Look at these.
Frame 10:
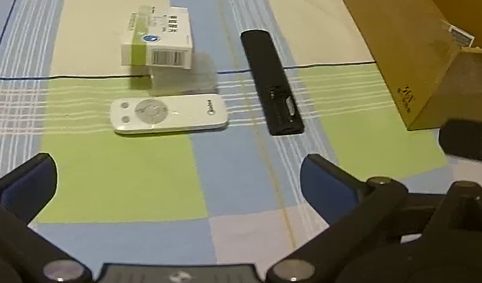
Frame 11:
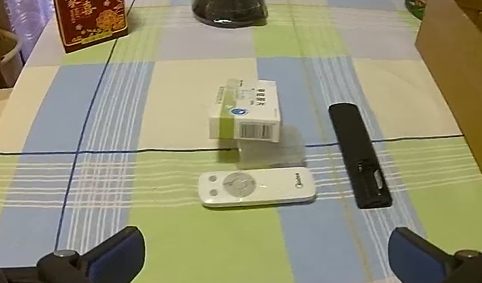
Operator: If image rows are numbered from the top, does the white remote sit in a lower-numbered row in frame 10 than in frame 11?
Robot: Yes.
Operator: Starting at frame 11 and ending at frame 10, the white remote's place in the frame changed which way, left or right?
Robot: Left.
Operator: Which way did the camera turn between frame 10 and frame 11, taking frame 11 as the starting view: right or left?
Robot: Right.
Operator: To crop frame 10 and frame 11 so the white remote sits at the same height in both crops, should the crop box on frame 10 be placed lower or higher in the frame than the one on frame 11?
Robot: Higher.
